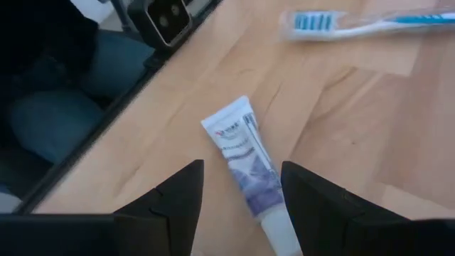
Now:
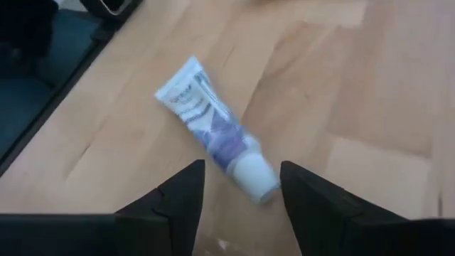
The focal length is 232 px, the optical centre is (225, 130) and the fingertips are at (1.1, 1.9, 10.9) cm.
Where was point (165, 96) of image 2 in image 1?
[211, 127]
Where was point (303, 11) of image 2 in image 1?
[352, 56]
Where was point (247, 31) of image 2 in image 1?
[295, 71]
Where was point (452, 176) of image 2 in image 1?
out of view
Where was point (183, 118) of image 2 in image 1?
[225, 154]
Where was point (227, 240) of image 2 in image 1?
out of view
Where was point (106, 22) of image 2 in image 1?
[158, 51]
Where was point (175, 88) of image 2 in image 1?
[221, 123]
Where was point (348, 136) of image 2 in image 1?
[401, 187]
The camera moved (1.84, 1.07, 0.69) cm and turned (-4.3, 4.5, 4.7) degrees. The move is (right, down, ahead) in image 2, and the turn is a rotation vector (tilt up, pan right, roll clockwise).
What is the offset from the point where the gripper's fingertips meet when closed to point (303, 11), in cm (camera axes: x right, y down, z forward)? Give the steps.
Match in image 1: (352, 56)
Lens distortion: small
Without the rotation = (352, 56) rotated by (4.3, -4.5, -4.7) degrees = (325, 30)
Disparity in x = 325 − 303 = 22 px
Pixels from centre = 325 − 225 = 100 px
Depth = (focal length × move right − pixels from centre × move ahead) / disparity = (232 × 1.84 − 100 × 0.69) / 22 = (426.88 − 69) / 22 = 357.88 / 22 = 16.3 cm
Right of the camera = (x − centre x) × depth / focal length = (303 − 225) × 16.3 / 232 = 5.5 cm
Down from the camera = (y − centre y) × depth / focal length = (11 − 130) × 16.3 / 232 = -8.4 cm
From the fingertips = (right, down, depth) − fingertips = (5.5, -8.4, 16.3) − (1.1, 1.9, 10.9) = (4.4, -10.3, 5.4) cm
If I closed now, would that point be between the fingertips? no
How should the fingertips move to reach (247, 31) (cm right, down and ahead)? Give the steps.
Match in image 1: (295, 71)
Lens distortion: small
Without the rotation = (295, 71) rotated by (4.3, -4.5, -4.7) degrees = (271, 49)
Disparity in x = 271 − 247 = 24 px
Pixels from centre = 271 − 225 = 46 px
Depth = (focal length × move right − pixels from centre × move ahead) / disparity = (232 × 1.84 − 46 × 0.69) / 24 = (426.88 − 31.74) / 24 = 395.14 / 24 = 16.5 cm
Right of the camera = (x − centre x) × depth / focal length = (247 − 225) × 16.5 / 232 = 1.6 cm
Down from the camera = (y − centre y) × depth / focal length = (31 − 130) × 16.5 / 232 = -7.0 cm
From the fingertips = (right, down, depth) − fingertips = (1.6, -7.0, 16.5) − (1.1, 1.9, 10.9) = (0.5, -8.9, 5.6) cm
If I closed now, would that point be between the fingertips? no
